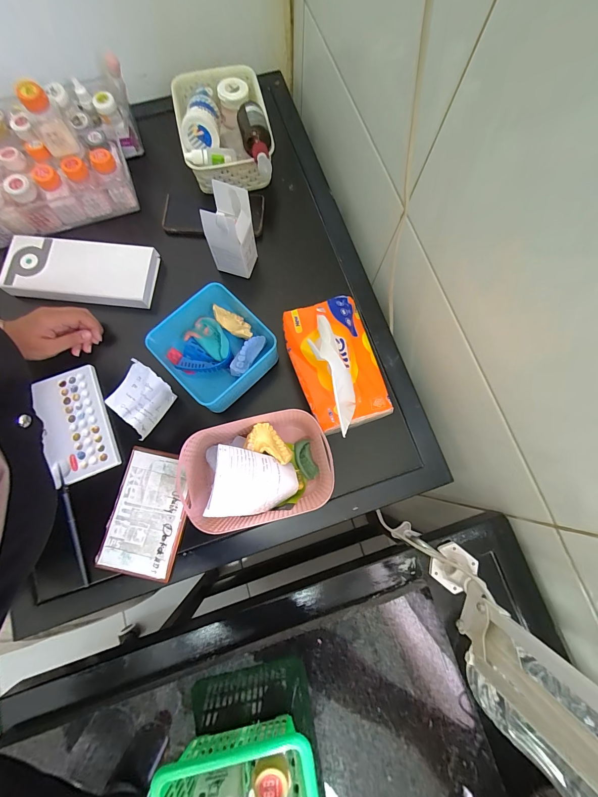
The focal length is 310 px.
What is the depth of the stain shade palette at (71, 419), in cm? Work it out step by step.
Edges: (59, 374), (89, 478)
Physical size ≈ 15.1 cm
Apparent size = √((89 − 59)² + (478 − 374)²) = 108 px
Distance from the camera = focal length × physical size ÷ apparent size = 310 × 15.1 ÷ 108 = 43.3 cm
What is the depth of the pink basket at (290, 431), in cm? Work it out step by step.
Edges: (178, 491), (331, 451)
Physical size ≈ 19.7 cm
Apparent size = √((331 − 178)² + (491 − 451)²) = 158 px
Distance from the camera = focal length × physical size ÷ apparent size = 310 × 19.7 ÷ 158 = 38.7 cm
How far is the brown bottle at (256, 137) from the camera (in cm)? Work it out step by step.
Edges: (246, 101), (267, 182)
Physical size ≈ 12.9 cm
Apparent size = √((267 − 246)² + (182 − 101)²) = 84 px
Distance from the camera = focal length × physical size ÷ apparent size = 310 × 12.9 ÷ 84 = 47.6 cm
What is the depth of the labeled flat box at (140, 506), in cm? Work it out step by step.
Edges: (165, 454), (130, 576)
Physical size ≈ 16.9 cm
Apparent size = √((165 − 130)² + (576 − 454)²) = 127 px
Distance from the camera = focal length × physical size ÷ apparent size = 310 × 16.9 ÷ 127 = 41.3 cm
